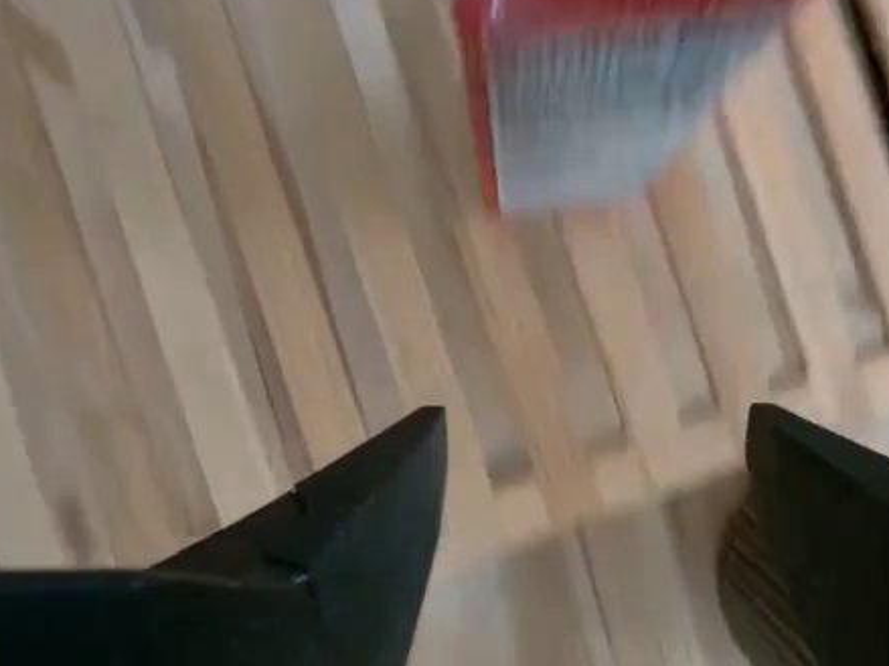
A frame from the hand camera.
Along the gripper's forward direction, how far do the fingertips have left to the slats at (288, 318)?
6.6 cm
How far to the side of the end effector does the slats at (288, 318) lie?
7.8 cm left
